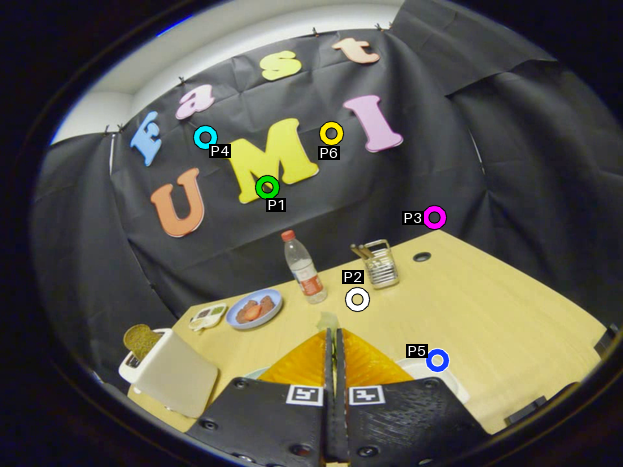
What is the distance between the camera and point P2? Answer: Its depth is about 49.8cm.
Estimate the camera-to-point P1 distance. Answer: I'd say 83.3cm.
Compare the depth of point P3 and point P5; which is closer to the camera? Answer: Pretty sure it's point P5.
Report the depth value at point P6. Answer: Roughly 76.6cm from the viewpoint.
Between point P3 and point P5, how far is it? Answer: My estimate is 77.0cm.
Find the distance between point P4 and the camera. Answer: Looks like 78.3cm.
